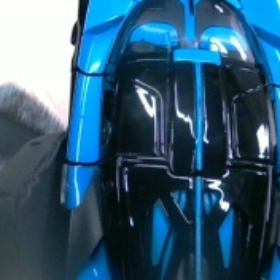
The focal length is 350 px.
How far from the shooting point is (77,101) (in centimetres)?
8.0

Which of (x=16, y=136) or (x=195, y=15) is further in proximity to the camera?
(x=16, y=136)

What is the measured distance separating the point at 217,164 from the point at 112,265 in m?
0.030

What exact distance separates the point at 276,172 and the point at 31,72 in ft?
0.600

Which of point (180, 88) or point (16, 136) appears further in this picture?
point (16, 136)

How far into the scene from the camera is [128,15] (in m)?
0.086

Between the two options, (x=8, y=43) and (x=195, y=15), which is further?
(x=8, y=43)

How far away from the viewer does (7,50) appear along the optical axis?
0.757 feet

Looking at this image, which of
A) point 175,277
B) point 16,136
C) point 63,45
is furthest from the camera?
point 63,45

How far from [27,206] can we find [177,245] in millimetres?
31

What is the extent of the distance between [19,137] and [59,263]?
0.183 ft

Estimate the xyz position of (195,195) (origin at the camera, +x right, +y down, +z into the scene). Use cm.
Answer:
(1.1, 1.1, 7.2)

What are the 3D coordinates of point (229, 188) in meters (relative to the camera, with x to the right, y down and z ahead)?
(0.019, 0.010, 0.073)

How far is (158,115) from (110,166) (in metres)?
0.015

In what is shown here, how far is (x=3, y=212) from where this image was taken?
0.203ft

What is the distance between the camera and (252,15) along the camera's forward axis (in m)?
0.087

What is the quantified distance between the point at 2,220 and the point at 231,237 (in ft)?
0.148

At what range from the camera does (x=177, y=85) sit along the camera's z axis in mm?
76

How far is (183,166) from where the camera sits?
72mm

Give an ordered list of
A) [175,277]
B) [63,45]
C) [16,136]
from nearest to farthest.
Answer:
1. [175,277]
2. [16,136]
3. [63,45]

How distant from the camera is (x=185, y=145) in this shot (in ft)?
0.239

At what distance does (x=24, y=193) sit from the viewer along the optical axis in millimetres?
65

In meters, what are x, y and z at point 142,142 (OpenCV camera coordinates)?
(0.001, 0.000, 0.075)
